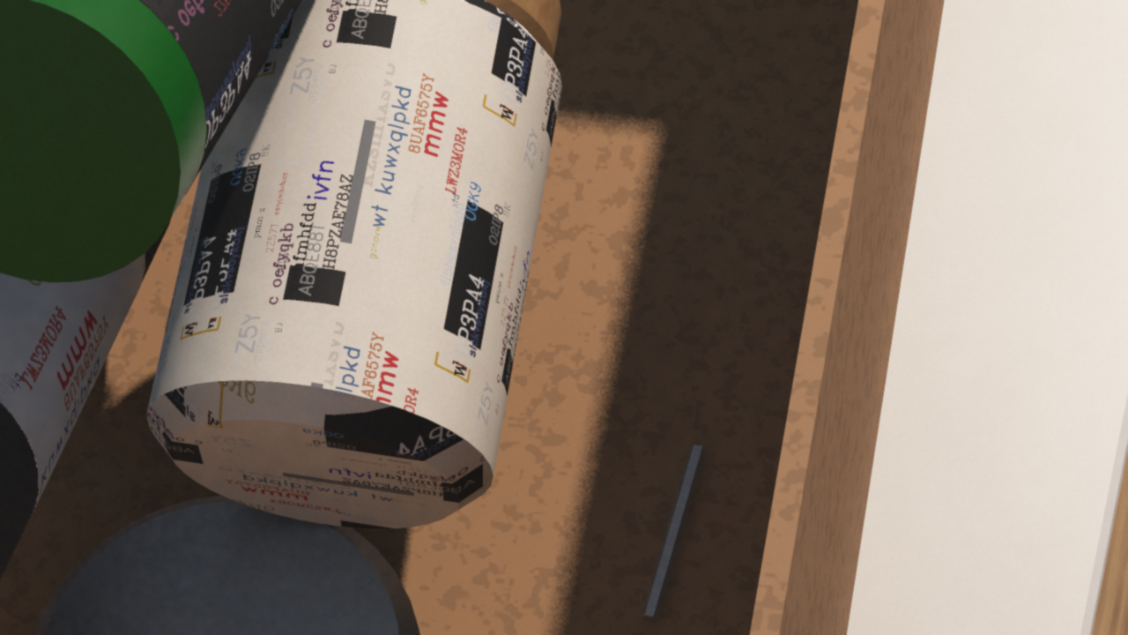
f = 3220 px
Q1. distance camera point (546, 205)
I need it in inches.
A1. Estimated at 30.6 inches.

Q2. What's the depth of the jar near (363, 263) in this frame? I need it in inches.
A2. The jar near (363, 263) sits about 25.4 inches away.

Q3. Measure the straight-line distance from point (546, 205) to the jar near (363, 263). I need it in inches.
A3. The distance is about 5.5 inches.

